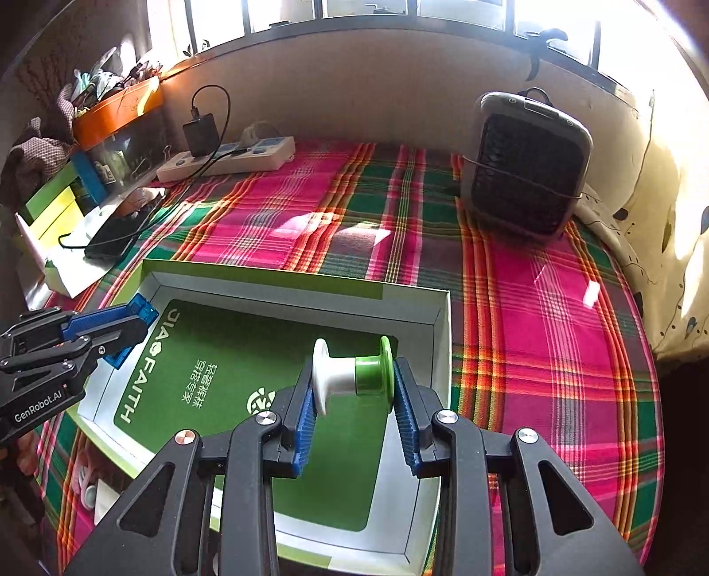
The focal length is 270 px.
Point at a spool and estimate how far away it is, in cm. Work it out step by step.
Pixel: (360, 375)
Edge pixels: (312, 377), (393, 374)
Span in the image = sqrt((393 - 312)**2 + (377 - 374)**2) = 81 px
Actual span ~ 3.0 cm
Depth = focal length * actual span / span in the image = 270 * 3.0 / 81 = 10.0 cm
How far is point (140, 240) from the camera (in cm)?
25.9
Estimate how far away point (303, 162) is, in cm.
33.9
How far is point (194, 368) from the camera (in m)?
0.157
